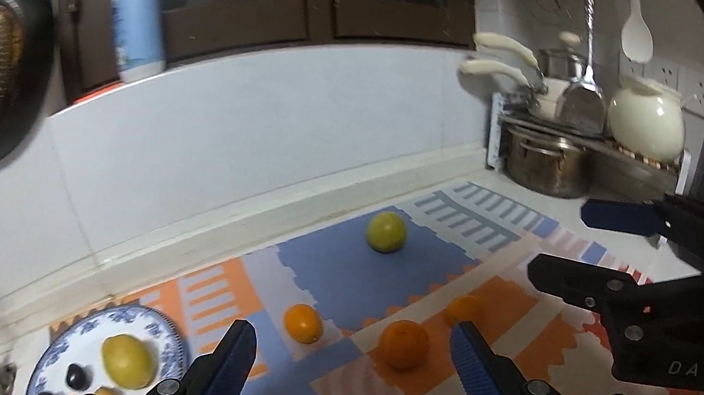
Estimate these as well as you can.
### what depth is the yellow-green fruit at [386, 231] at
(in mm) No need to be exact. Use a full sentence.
The yellow-green fruit at [386, 231] sits 363 millimeters from the camera.

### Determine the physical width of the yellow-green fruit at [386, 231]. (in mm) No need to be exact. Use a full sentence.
The real width of the yellow-green fruit at [386, 231] is roughly 48 millimeters.

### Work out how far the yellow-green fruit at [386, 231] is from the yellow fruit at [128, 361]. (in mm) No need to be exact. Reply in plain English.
Straight-line distance, the yellow-green fruit at [386, 231] to the yellow fruit at [128, 361]: 300 millimeters.

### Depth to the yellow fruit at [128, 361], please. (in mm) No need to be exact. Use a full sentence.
The estimated depth of the yellow fruit at [128, 361] from the camera is 201 millimeters.

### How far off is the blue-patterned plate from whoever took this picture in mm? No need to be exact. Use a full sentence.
The estimated depth of the blue-patterned plate from the camera is 265 millimeters.

